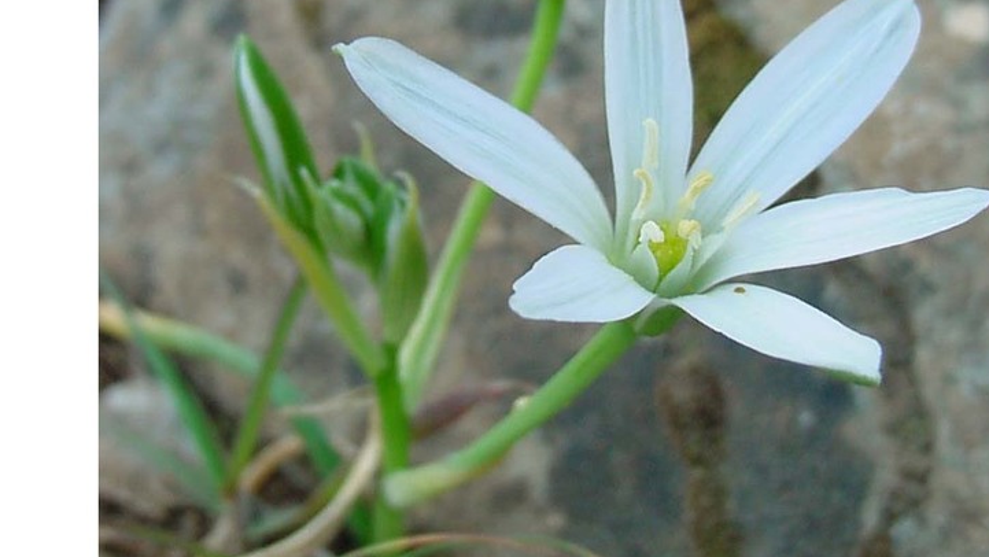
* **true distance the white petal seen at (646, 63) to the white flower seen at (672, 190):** 0.3 in
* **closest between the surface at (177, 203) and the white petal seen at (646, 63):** the white petal seen at (646, 63)
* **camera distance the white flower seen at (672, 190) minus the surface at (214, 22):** -1.8 in
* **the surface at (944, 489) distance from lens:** 5.4 in
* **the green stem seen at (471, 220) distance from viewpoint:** 5.3 in
